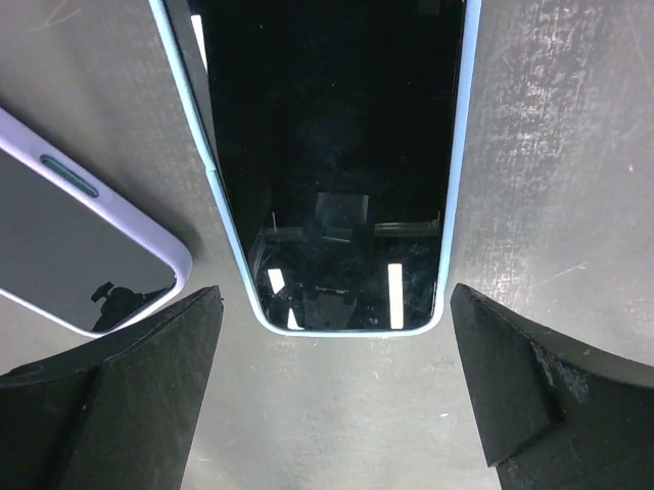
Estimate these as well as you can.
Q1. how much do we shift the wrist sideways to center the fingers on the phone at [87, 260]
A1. 9.2 cm left.

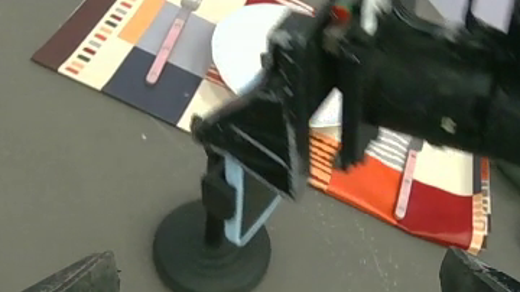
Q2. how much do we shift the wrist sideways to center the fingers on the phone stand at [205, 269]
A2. 6.5 cm left.

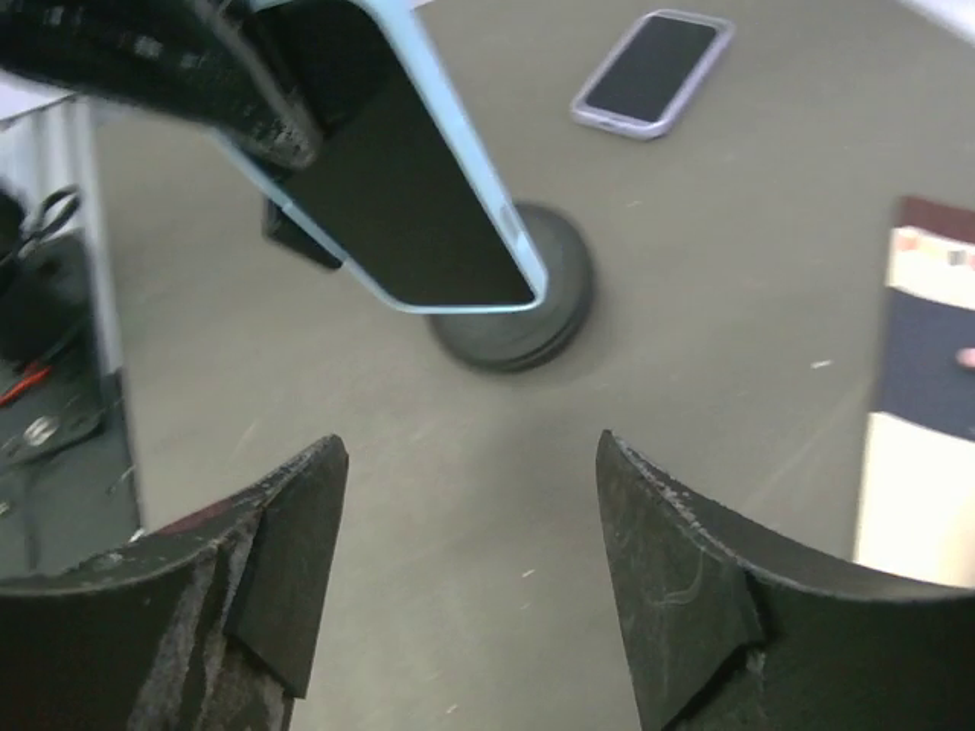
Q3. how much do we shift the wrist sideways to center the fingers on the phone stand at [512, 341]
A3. 2.0 cm right.

